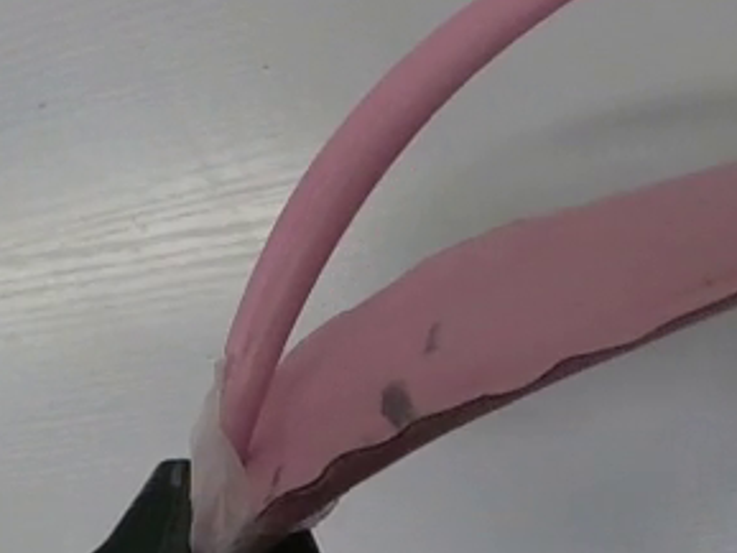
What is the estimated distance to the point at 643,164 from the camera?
0.34m

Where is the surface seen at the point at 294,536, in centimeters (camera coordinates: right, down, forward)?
(-0.8, 2.9, 10.8)

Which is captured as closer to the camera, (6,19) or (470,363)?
(470,363)

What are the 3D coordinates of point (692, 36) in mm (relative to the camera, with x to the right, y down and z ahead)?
(103, -76, 342)

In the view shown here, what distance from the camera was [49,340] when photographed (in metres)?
0.35

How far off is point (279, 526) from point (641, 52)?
276 mm

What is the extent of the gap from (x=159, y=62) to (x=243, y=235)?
0.214 ft

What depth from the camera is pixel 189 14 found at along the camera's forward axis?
343 millimetres

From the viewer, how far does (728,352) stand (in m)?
0.35

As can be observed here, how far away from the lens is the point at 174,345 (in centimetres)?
34.6

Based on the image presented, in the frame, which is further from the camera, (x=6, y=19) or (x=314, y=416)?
(x=6, y=19)

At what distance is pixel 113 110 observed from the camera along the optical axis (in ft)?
1.13

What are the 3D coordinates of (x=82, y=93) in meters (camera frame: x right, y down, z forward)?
(-0.098, -0.063, 0.344)

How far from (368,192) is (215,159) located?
0.05 m

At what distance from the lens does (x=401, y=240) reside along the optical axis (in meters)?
0.34

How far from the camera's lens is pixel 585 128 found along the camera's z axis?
1.126 feet

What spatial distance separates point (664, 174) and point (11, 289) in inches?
8.87

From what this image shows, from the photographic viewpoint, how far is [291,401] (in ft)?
0.36

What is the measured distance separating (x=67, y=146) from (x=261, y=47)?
75mm

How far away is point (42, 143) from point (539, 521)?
216mm

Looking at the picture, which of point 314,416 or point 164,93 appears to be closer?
point 314,416
